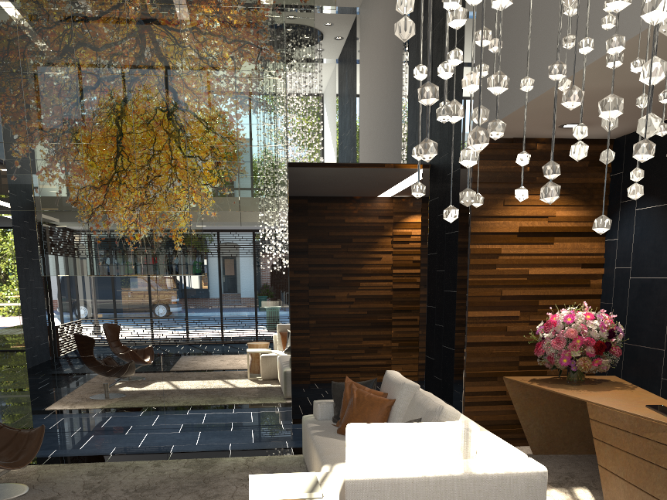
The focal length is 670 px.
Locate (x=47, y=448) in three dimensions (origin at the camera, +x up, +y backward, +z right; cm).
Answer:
(-190, -625, -281)

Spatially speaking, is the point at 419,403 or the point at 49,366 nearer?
the point at 419,403

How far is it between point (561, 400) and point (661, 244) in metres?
1.51

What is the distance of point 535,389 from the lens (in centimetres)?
588

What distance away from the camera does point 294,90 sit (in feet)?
24.4

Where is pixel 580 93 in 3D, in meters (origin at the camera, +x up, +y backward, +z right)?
(0.25, -1.22, 0.41)

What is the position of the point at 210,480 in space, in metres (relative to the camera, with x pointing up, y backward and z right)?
(-1.83, -5.14, -1.00)

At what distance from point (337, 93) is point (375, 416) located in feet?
12.6

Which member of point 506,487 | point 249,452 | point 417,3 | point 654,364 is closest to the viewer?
point 506,487

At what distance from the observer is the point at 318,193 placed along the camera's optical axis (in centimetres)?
1005

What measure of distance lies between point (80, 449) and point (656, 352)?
527cm

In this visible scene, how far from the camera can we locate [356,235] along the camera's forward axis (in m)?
10.4

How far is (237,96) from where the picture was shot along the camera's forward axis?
6.45 meters

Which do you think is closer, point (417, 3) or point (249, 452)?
point (249, 452)

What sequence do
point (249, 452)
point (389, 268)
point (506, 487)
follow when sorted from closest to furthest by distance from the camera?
point (506, 487)
point (249, 452)
point (389, 268)

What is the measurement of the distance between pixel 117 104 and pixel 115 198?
790mm

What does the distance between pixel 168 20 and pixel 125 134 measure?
1.02 m

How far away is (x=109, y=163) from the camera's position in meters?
6.28

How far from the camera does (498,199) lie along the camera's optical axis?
626 cm

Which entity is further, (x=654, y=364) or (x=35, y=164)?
(x=35, y=164)

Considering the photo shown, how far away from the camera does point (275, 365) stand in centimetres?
730

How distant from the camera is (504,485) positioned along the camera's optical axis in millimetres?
3132

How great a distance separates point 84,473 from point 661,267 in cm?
503
